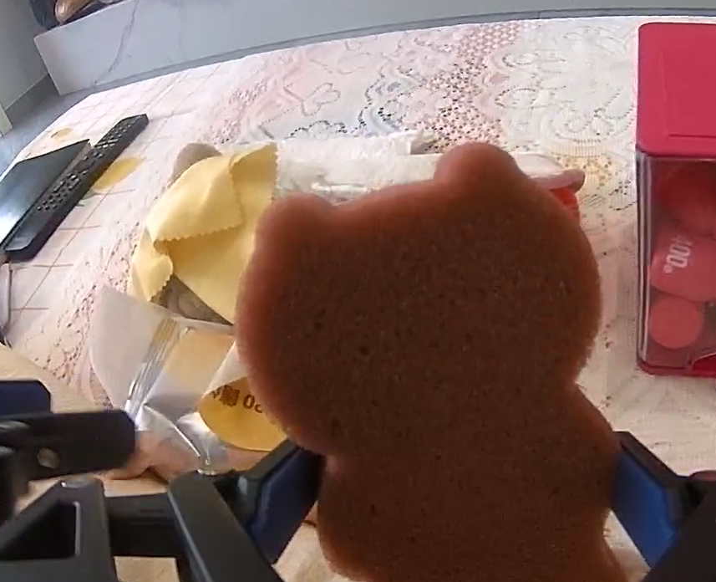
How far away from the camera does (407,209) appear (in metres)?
0.101

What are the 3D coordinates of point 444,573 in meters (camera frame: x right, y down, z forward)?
(0.016, 0.056, 0.115)

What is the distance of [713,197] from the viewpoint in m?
0.194

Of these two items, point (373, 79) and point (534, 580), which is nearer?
point (534, 580)

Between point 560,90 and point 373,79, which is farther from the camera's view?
point 373,79

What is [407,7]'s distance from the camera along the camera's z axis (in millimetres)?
1737

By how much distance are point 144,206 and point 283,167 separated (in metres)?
0.193

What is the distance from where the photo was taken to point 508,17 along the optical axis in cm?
166.0

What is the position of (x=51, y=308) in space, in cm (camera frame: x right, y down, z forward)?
(-24.0, 1.3, 44.9)

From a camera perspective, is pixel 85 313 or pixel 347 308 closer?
pixel 347 308

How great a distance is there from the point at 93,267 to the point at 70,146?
0.274 meters

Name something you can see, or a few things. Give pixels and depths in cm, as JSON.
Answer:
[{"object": "bear-shaped sponge", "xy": [429, 349], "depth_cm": 10.6}]

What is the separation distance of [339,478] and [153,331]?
18.9cm

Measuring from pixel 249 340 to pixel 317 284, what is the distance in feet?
0.052

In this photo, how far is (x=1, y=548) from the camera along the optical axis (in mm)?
70

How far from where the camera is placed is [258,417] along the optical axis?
25.2 centimetres

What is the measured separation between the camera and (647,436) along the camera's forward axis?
9.36 inches

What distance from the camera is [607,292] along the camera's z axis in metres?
0.300
